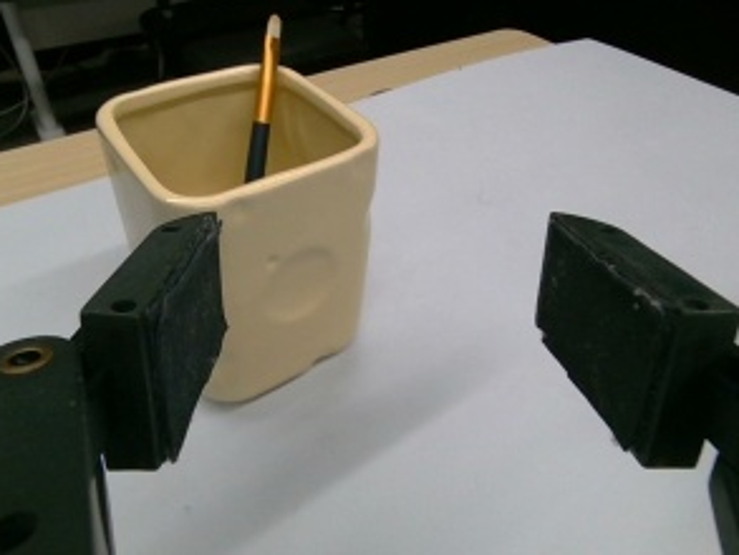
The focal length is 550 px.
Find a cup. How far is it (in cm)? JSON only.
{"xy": [245, 233], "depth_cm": 17.0}
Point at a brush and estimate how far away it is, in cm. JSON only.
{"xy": [263, 102], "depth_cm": 22.2}
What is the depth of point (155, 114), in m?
0.213
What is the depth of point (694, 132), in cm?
43.4
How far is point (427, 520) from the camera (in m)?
0.200
